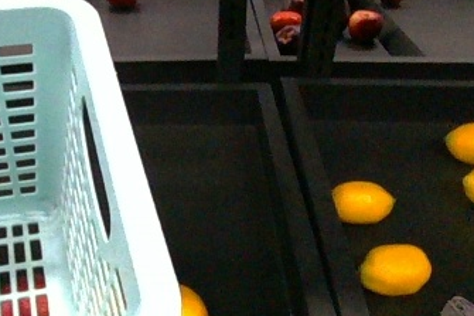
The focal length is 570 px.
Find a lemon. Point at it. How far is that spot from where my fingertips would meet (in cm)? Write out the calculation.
Where the fingertips would meet: at (206, 315), depth ≈ 10.0 cm
Lemon: at (398, 267), depth ≈ 63.8 cm
Ahead = object depth - fingertip depth = 63.8 - 10.0 = 53.8 cm
Right of the fingertips ≈ 26.0 cm
Down from the fingertips ≈ 6.7 cm
Total distance = √(ahead² + right² + down²) = √(53.8² + 26.0² + 6.7²) = 60.1 cm
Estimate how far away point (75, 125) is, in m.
0.384
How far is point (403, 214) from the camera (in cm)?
76.7
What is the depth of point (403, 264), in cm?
64.0
